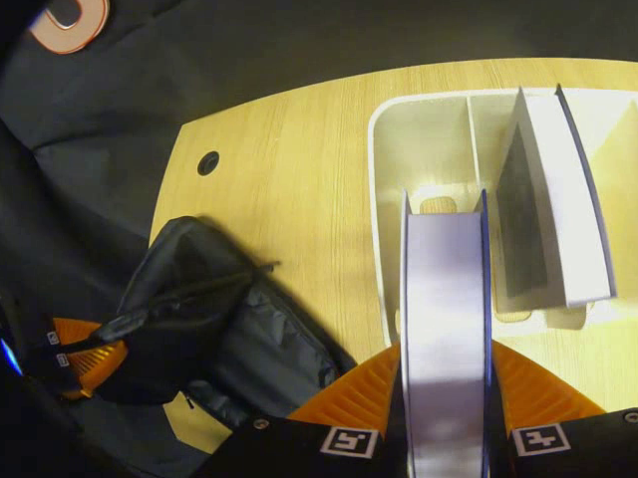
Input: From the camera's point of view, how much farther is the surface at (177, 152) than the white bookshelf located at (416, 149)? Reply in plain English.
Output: The surface at (177, 152) is 372 millimetres farther back.
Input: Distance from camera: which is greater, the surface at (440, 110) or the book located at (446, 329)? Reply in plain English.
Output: It's the surface at (440, 110).
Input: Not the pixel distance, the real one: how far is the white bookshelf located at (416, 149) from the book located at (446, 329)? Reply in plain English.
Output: About 256 millimetres apart.
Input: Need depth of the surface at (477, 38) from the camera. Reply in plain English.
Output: Roughly 345 millimetres.
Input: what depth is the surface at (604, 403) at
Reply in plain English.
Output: Close to 213 millimetres.
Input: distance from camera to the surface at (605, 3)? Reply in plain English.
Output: 173 millimetres, roughly.
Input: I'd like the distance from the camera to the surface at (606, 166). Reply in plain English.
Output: Close to 226 millimetres.
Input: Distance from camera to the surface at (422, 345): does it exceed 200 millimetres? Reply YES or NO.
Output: NO.
